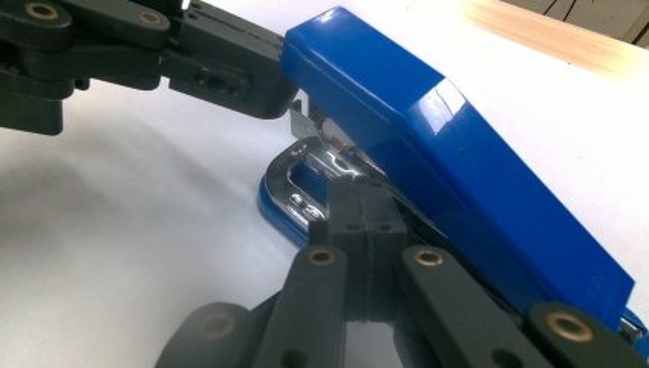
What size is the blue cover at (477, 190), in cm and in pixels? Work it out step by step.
Actual size ≈ 9.6 cm
Edges: (312, 20), (612, 328)
Size in the image = sqrt((612 - 312)^2 + (328 - 20)^2) = 430 px
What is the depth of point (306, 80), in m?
0.090
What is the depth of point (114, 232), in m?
0.130
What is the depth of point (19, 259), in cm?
12.3
